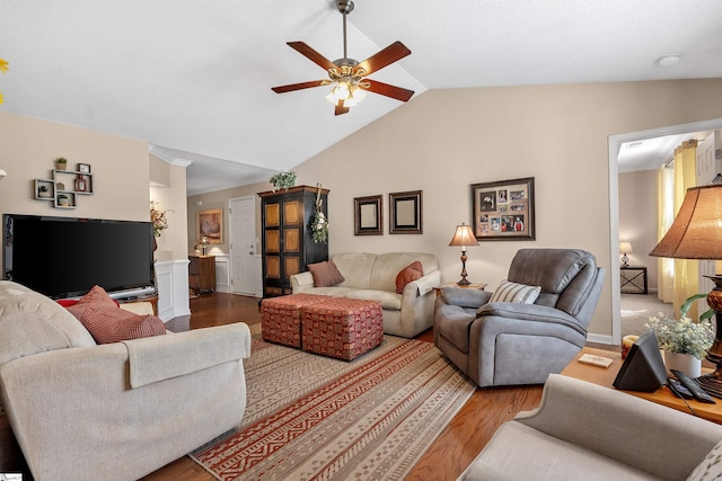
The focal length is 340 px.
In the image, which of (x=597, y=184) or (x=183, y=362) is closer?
(x=183, y=362)

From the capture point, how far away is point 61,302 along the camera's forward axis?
105 inches

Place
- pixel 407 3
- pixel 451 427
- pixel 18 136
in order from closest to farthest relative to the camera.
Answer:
1. pixel 451 427
2. pixel 407 3
3. pixel 18 136

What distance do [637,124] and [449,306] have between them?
255 cm

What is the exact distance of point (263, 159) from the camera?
5.31 m

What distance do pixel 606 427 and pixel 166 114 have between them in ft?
14.4

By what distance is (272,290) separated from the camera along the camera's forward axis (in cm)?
538

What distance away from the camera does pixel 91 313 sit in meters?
1.69

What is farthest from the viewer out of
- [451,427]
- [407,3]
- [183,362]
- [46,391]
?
[407,3]

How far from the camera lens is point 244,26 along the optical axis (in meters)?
2.83

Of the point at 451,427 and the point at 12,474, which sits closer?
the point at 12,474

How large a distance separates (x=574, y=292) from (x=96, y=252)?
14.4 ft

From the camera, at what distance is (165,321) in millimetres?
4672

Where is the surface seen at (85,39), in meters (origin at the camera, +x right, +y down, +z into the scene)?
(-2.15, -1.57, 2.63)

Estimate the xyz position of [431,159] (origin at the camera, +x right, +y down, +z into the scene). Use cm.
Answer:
(93, -108, 446)

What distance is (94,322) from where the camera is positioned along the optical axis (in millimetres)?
1623

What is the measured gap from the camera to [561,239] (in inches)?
143

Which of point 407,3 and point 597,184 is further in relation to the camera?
point 597,184

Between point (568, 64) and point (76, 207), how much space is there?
509cm

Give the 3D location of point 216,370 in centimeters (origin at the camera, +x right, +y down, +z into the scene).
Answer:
(-75, 67, 175)

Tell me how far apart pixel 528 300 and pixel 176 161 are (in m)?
4.94

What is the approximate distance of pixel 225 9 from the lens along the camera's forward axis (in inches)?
104

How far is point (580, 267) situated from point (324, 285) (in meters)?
2.98
